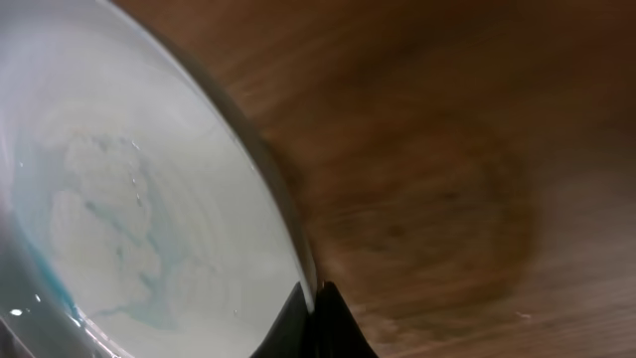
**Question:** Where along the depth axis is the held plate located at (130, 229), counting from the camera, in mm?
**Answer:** 107 mm

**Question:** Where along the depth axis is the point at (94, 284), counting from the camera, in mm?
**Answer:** 120 mm

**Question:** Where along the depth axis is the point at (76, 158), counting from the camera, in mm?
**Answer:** 108 mm

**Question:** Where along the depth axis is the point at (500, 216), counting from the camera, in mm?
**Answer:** 241 mm

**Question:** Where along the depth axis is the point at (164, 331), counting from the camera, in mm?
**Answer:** 112 mm

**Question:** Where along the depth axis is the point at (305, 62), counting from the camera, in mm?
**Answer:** 267 mm

